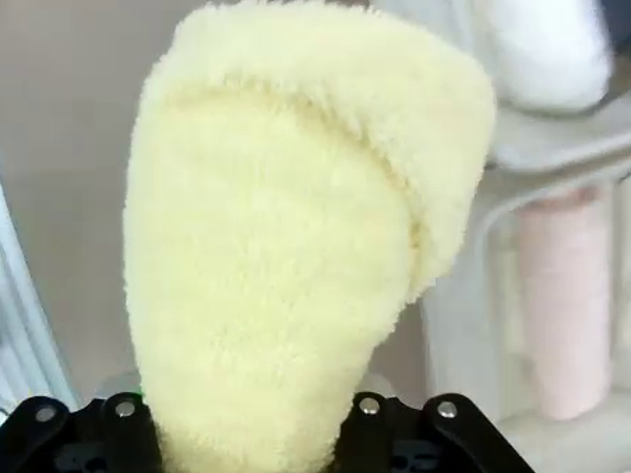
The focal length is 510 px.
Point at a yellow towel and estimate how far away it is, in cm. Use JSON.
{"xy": [312, 133], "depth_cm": 7.9}
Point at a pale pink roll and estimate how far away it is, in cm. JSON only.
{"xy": [566, 230], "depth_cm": 31.4}
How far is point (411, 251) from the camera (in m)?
0.087
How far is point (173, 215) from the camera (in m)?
0.089
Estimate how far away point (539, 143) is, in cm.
26.0
